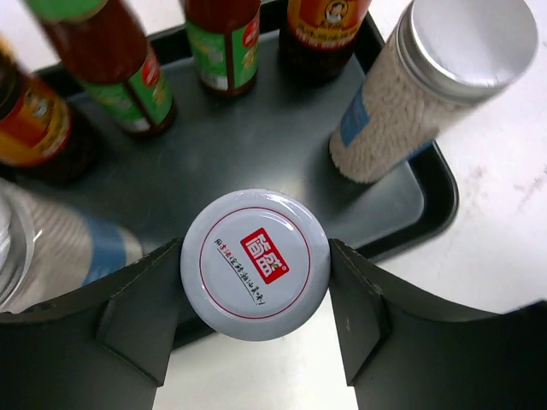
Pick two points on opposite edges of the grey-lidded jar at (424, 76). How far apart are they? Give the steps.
True size ~ 5.2 cm
Endpoints: (393, 33), (456, 119)
Apparent size = sqrt((456 - 393)**2 + (119 - 33)**2) = 107 px
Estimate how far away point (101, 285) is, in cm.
9.2
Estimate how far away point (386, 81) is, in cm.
16.7
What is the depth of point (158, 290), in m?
0.111
